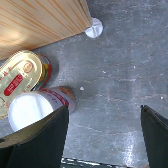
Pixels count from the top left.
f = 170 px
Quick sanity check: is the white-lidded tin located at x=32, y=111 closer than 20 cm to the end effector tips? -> Yes
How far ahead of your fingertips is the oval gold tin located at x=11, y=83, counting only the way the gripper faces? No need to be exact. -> 13 cm
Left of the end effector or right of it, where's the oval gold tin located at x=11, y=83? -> Left
